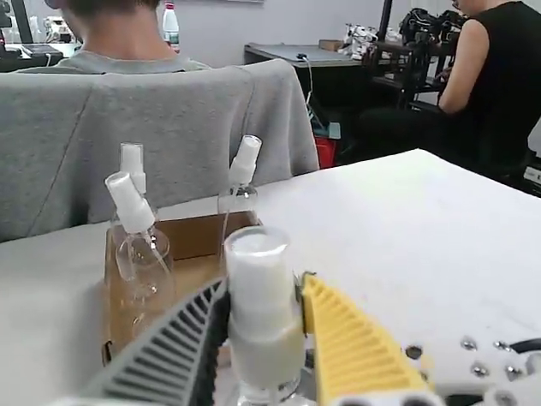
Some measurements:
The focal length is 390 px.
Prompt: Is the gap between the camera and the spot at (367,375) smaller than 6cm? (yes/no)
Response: No

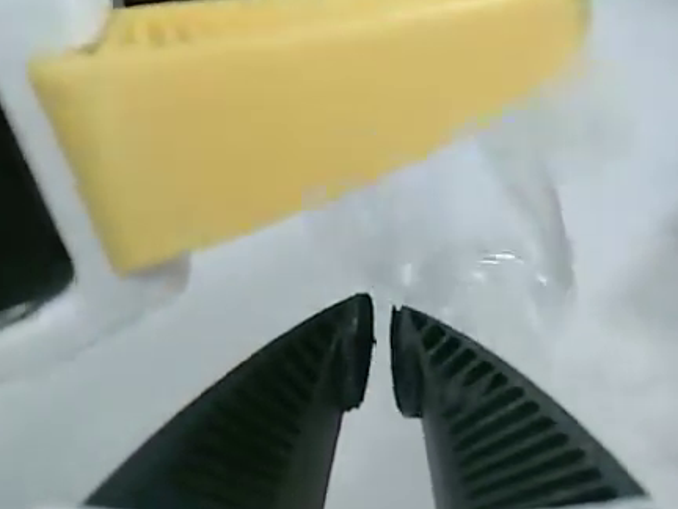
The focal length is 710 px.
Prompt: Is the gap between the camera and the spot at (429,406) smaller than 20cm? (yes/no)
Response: Yes

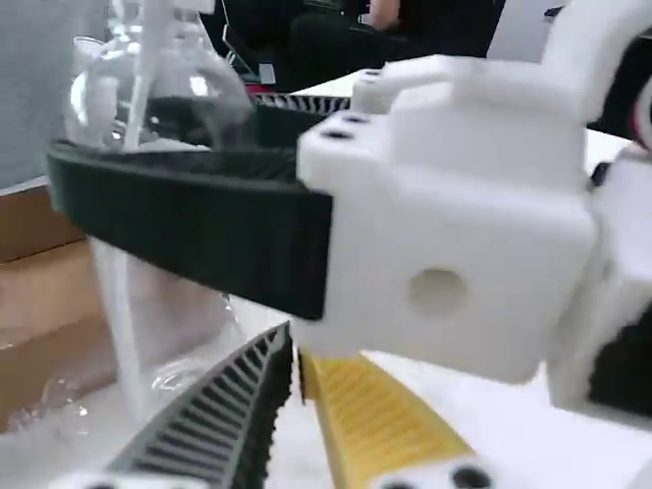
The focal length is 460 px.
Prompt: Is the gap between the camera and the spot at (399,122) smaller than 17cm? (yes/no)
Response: Yes

